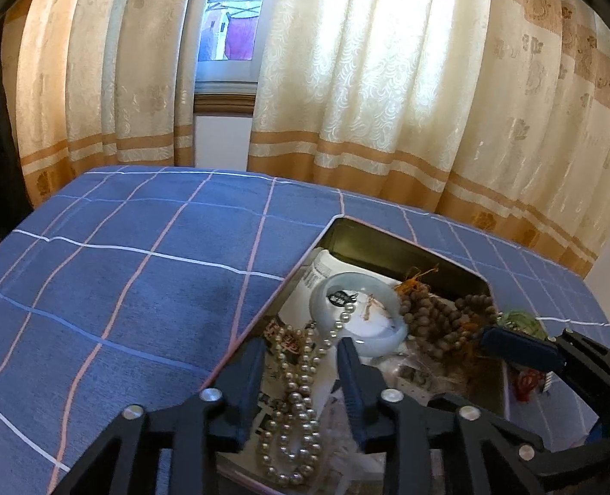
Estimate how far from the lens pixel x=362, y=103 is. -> About 22.7 inches.
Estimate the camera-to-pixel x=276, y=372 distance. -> About 5.5 inches.
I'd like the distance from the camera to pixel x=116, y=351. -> About 4.9 inches.
